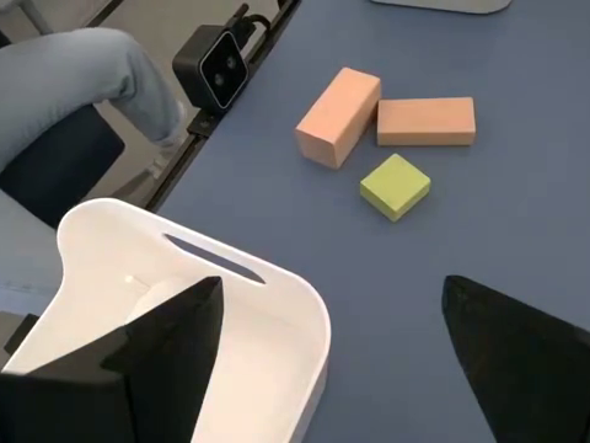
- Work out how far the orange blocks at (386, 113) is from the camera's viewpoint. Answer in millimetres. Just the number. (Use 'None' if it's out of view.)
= 260
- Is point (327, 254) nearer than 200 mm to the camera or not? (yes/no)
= No
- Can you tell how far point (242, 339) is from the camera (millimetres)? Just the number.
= 220
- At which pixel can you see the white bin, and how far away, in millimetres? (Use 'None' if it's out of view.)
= (255, 330), 221 mm
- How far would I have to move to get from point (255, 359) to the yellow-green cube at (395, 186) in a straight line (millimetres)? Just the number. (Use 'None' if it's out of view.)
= 127
